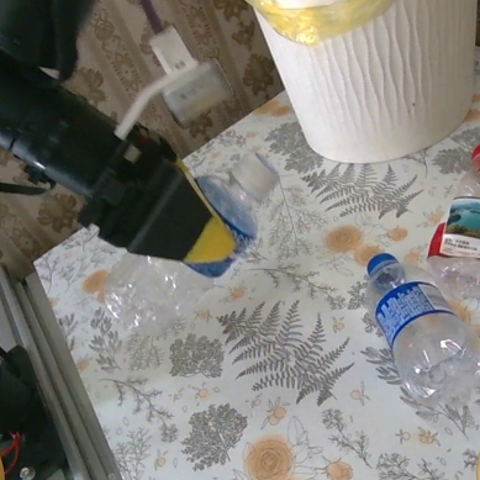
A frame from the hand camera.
To widen the gap between the bottle near x=443, y=363 and the white cap near x=253, y=173, which way in the picture should the bottle near x=443, y=363 be slid, right or left?
Right
Suppose the white cap near x=253, y=173 is centered in the frame; which way should the camera turn to center the bottle near x=443, y=363 instead, right or left?
Right
